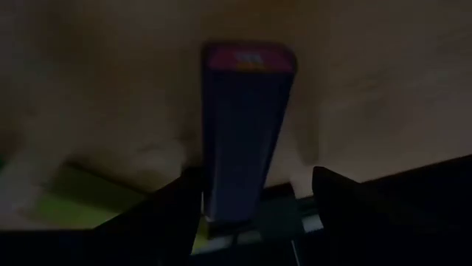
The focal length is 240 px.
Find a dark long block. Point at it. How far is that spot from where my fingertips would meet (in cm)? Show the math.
Where the fingertips would meet: at (259, 177), depth ≈ 11.0 cm
Dark long block: at (243, 126), depth ≈ 7.3 cm
Ahead = object depth - fingertip depth = 7.3 - 11.0 = -3.7 cm
Right of the fingertips ≈ -0.8 cm
Down from the fingertips ≈ -2.2 cm
Total distance = √(ahead² + right² + down²) = √((-3.7)² + (-0.8)² + (-2.2)²) = 4.4 cm
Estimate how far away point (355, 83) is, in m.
0.077
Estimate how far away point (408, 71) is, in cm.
7.5
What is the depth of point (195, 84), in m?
0.073
